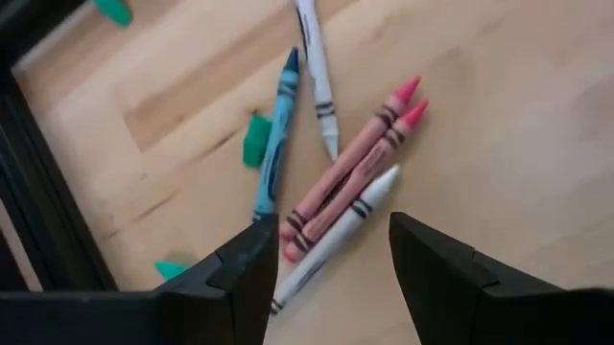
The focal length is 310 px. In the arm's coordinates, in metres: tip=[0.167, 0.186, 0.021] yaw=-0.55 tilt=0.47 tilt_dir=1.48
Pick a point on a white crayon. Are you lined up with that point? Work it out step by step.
White crayon: pixel (366, 202)
Where the gripper would land: (346, 222)
Gap right in the picture ≈ 0.009 m
Gap up in the picture ≈ 0.009 m
Picture right, in the arm's axes = (cos(yaw), sin(yaw)) = (cos(-0.55), sin(-0.55)) = (0.853, -0.523)
Picture up, in the arm's axes = (-sin(yaw), cos(yaw)) = (0.523, 0.853)
Move = gap right × picture right + gap up × picture up = 0.009 × (0.853, -0.523) + 0.009 × (0.523, 0.853) = (0.012, 0.003) m
New position = tip + move = (0.167, 0.186) + (0.012, 0.003) = (0.179, 0.189) m
Distance to move = √(0.012² + 0.003²) = 0.012 m
Lined up (within 0.02 m)? 0.012 < 0.02, so yes
